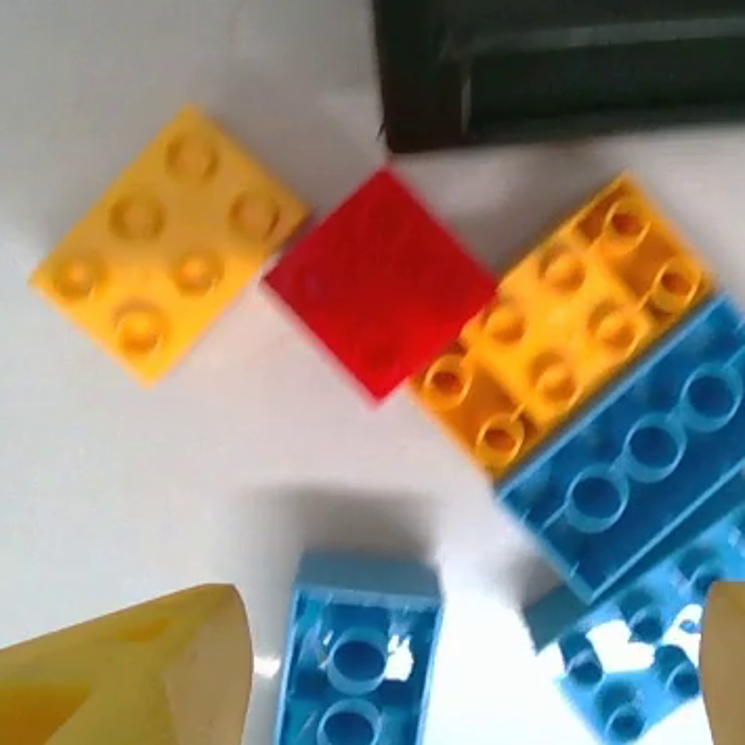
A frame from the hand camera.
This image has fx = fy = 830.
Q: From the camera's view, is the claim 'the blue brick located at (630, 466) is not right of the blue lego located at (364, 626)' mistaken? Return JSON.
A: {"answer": "yes"}
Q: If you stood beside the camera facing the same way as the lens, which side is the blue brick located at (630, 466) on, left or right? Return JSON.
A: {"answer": "right"}
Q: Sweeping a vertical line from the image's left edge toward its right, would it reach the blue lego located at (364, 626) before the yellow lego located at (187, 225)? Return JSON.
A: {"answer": "no"}
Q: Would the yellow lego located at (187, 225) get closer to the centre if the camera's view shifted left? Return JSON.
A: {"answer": "yes"}
